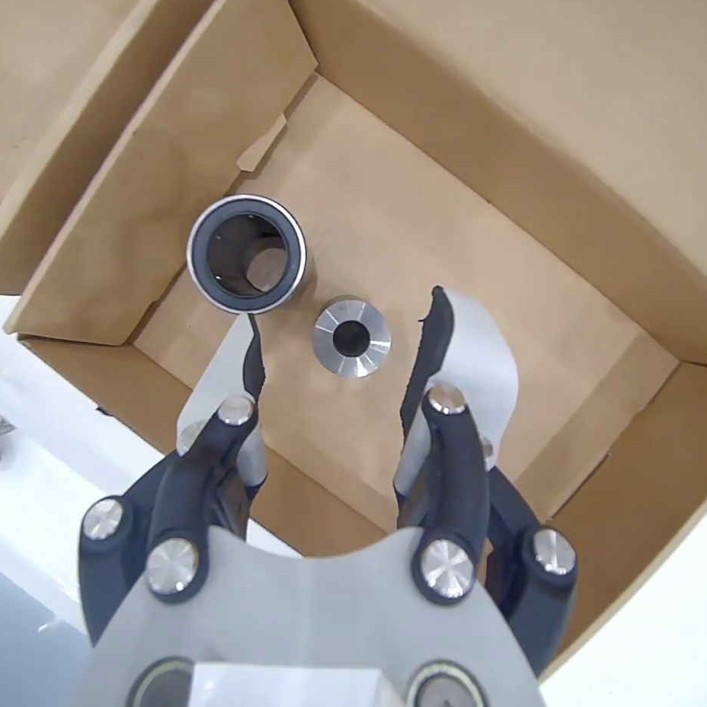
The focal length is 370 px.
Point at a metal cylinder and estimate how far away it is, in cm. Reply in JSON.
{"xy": [248, 257], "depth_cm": 20.6}
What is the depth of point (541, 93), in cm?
13.6
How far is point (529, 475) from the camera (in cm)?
22.5
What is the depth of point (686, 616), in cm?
23.0
